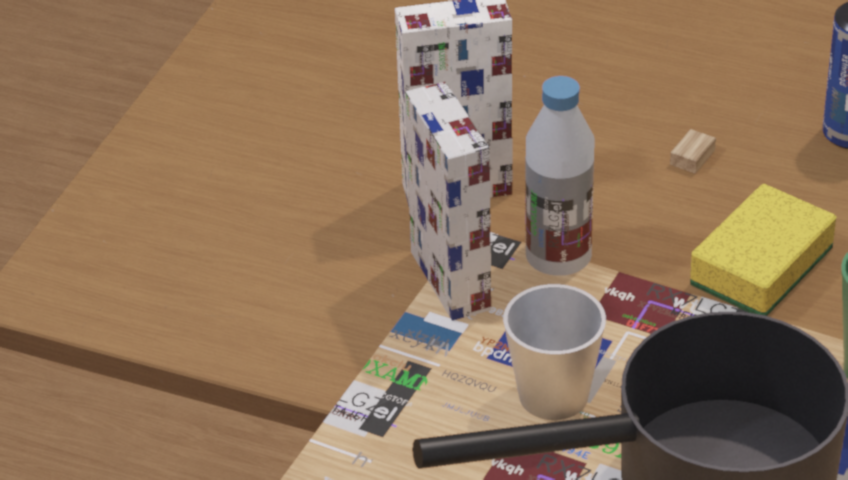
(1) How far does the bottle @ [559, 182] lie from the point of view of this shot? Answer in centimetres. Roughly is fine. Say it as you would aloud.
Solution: One hundred ninety-five centimetres
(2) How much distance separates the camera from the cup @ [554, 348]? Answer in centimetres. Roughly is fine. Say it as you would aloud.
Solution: One hundred ninety-one centimetres
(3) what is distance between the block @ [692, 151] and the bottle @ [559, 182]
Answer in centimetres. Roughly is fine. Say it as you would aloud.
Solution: Twenty-one centimetres
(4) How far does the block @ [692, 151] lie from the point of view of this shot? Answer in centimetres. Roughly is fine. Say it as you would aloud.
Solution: Two hundred eleven centimetres
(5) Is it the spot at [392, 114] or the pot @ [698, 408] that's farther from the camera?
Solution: The spot at [392, 114]
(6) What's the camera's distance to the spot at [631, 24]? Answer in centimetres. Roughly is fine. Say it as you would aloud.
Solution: Two hundred twenty-nine centimetres
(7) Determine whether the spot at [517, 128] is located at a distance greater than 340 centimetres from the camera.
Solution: No
